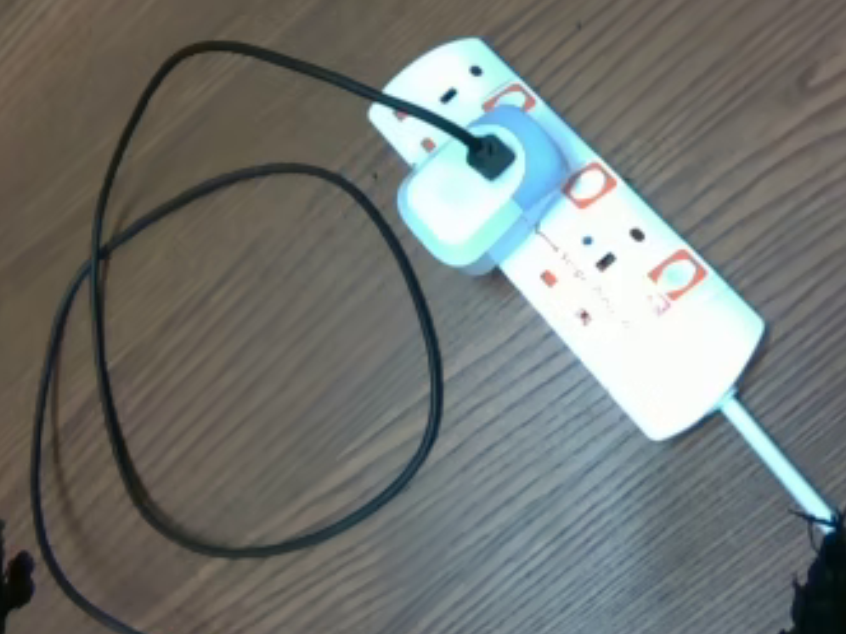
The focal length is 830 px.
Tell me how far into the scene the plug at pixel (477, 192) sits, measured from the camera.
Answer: 0.337 metres
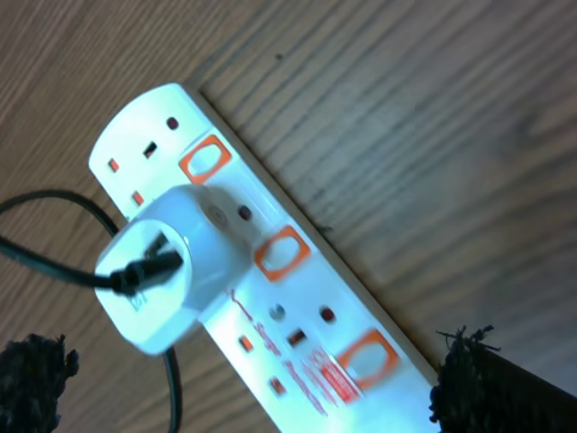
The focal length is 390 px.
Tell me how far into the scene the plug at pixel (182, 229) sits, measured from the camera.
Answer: 0.142 metres
